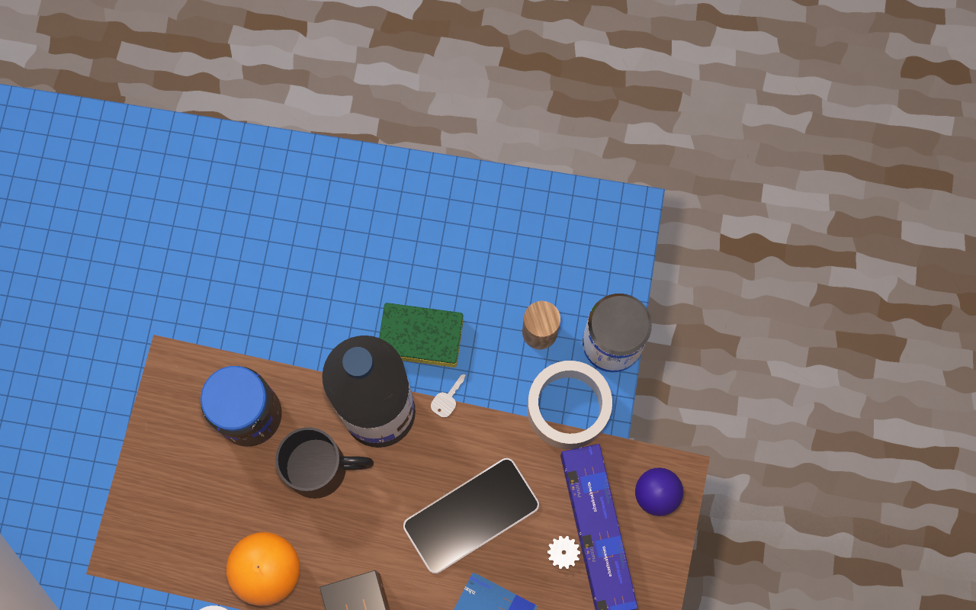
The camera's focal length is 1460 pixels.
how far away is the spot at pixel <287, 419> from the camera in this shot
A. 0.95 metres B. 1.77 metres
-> B
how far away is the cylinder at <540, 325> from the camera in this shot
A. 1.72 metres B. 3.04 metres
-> A
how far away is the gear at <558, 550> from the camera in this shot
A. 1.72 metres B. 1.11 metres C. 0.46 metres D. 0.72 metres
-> A
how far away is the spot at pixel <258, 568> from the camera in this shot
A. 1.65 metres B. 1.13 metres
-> A
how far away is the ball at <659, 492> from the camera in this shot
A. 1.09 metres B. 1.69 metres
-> B
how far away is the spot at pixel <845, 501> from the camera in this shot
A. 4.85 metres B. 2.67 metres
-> B
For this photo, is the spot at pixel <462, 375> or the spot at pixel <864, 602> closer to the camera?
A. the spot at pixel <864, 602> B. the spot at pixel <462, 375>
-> B
